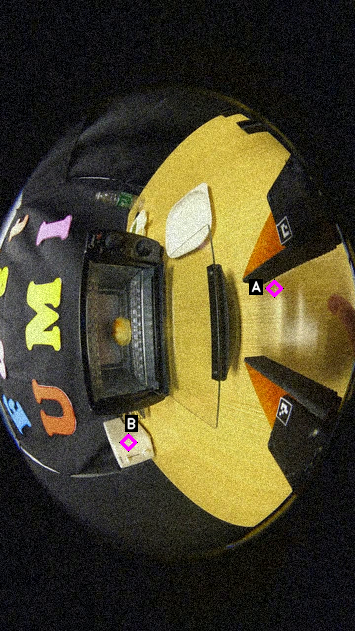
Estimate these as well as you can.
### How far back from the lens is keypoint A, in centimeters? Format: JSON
{"result_cm": 14.6}

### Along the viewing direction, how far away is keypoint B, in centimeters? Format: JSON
{"result_cm": 35.0}

